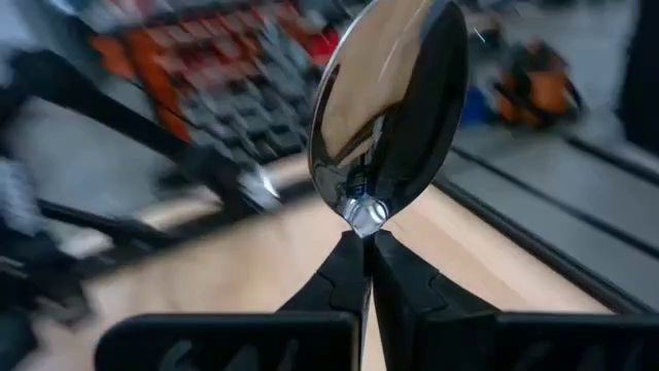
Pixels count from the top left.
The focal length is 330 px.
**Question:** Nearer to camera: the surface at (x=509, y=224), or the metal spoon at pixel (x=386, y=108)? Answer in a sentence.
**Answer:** The metal spoon at pixel (x=386, y=108) is closer.

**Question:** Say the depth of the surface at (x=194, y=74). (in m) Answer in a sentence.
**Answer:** It's 2.03 meters away.

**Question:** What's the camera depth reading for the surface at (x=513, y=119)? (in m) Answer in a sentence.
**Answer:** The surface at (x=513, y=119) sits about 2.43 meters away.

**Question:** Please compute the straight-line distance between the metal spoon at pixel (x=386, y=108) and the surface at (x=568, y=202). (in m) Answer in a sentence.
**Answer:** I'd say 2.14 meters.

